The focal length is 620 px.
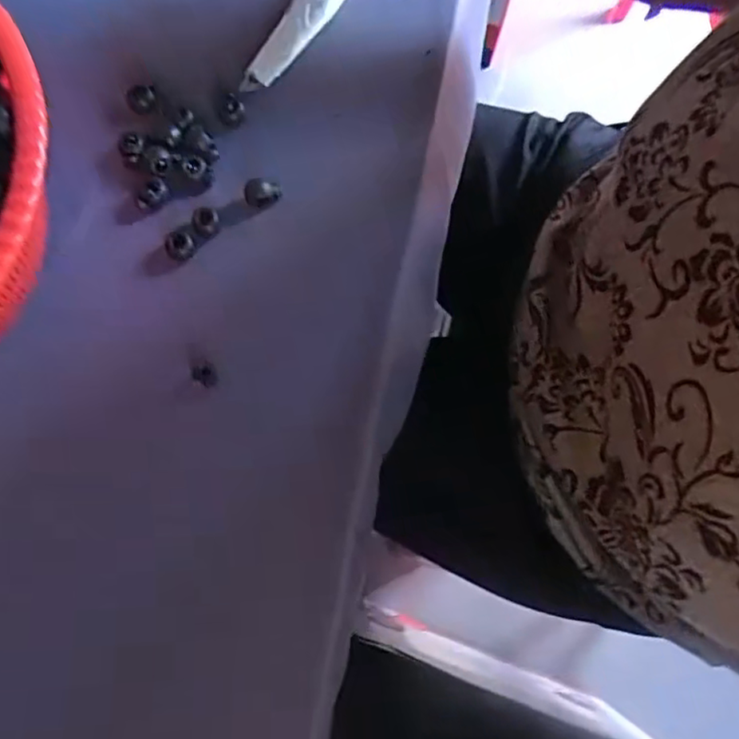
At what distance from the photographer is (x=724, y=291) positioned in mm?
203

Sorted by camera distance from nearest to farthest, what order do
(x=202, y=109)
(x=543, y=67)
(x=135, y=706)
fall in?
(x=202, y=109), (x=135, y=706), (x=543, y=67)

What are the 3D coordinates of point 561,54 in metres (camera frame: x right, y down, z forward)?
(0.286, -0.469, 0.917)

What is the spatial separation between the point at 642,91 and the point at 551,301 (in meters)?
0.896

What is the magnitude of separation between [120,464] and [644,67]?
0.997 m

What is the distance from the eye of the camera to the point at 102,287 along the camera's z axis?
35.2 cm

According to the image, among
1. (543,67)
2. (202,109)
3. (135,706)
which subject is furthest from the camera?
(543,67)

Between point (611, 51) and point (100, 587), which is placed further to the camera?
point (611, 51)

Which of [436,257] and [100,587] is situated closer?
[436,257]

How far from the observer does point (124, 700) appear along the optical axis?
1.268ft

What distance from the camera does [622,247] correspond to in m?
0.253

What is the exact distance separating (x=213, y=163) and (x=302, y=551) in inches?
10.10

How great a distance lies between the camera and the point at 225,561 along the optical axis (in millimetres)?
418

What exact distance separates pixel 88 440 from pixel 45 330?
0.078 m

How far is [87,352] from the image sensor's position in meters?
0.377

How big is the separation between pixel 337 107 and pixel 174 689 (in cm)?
37.2

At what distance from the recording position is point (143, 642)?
0.402m

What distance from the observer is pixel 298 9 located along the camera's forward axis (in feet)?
1.174

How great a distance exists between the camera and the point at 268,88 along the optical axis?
0.345m

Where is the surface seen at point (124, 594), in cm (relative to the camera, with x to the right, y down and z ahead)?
(-16.3, 14.9, 40.9)

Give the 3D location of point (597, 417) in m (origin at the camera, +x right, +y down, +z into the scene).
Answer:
(0.104, 0.022, 0.281)

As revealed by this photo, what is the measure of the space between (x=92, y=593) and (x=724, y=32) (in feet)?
1.496

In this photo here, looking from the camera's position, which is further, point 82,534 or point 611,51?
point 611,51
